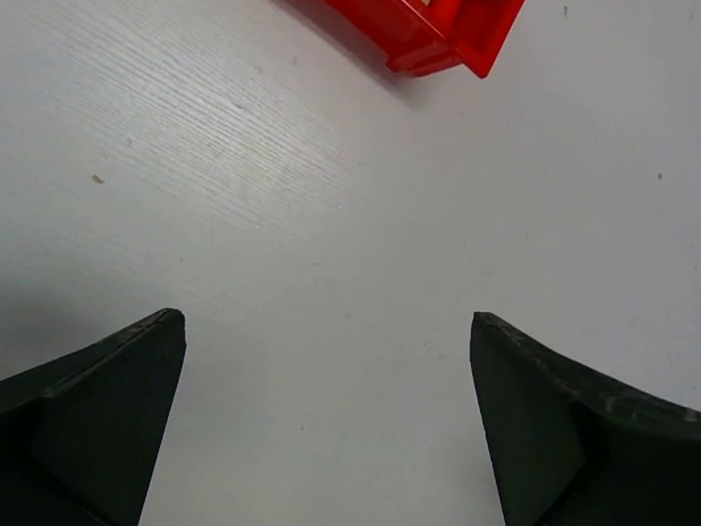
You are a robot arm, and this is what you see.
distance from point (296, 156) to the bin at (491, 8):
167 millimeters
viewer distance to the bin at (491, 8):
353 millimeters
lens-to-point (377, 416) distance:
430 millimeters
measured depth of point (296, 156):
370 millimeters
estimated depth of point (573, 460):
82 millimeters
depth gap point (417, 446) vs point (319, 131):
78 millimeters
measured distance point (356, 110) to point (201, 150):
118 millimeters
